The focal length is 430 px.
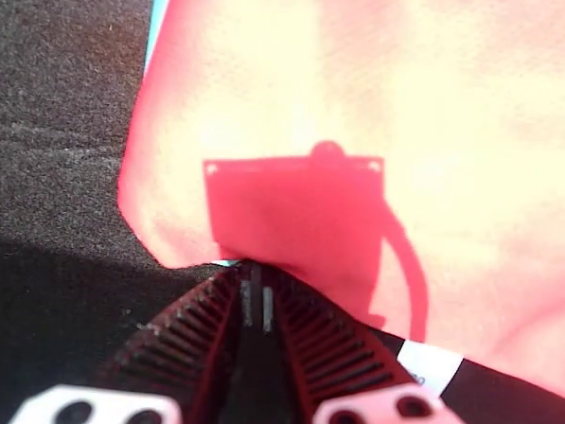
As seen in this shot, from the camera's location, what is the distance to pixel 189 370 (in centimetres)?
8.8

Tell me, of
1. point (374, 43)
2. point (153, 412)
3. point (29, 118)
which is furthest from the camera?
point (29, 118)

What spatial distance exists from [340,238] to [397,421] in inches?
3.31

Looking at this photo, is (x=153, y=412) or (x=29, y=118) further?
(x=29, y=118)

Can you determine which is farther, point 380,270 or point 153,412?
point 380,270

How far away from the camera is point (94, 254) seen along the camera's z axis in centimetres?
20.5

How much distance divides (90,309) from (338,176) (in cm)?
14.7

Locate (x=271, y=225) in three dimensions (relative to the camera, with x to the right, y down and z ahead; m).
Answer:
(-0.004, 0.005, 0.152)

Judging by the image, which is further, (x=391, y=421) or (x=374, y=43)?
(x=374, y=43)

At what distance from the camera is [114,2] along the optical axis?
0.547 feet

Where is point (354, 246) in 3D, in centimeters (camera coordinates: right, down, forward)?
(2.6, 1.2, 15.5)

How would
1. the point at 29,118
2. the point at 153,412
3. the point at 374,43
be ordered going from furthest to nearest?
the point at 29,118 → the point at 374,43 → the point at 153,412

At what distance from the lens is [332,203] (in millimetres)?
150

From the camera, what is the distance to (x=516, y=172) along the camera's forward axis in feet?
0.479

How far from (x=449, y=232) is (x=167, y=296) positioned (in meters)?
0.135

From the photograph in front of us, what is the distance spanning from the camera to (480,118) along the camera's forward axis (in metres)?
0.142

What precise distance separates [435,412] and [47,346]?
211 mm

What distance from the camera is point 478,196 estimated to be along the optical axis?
0.490 feet

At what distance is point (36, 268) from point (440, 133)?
190 mm

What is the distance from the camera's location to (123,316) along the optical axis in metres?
0.218

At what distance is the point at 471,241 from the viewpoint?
0.508ft

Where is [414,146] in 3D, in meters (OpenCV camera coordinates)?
(0.044, -0.022, 0.145)

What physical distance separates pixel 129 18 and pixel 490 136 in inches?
5.58
